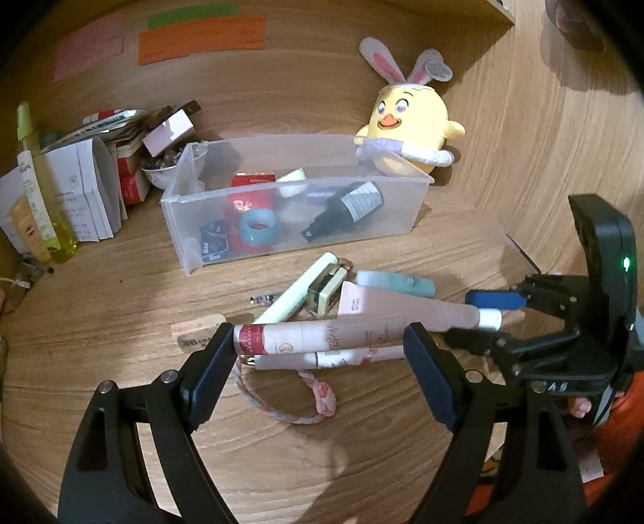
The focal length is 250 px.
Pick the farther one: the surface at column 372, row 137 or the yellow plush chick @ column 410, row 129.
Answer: the surface at column 372, row 137
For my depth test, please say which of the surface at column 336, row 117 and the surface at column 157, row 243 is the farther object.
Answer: the surface at column 336, row 117
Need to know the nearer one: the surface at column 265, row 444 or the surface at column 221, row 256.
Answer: the surface at column 265, row 444
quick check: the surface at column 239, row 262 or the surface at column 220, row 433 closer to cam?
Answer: the surface at column 220, row 433
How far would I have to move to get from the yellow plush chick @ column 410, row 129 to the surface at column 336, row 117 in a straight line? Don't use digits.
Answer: six inches
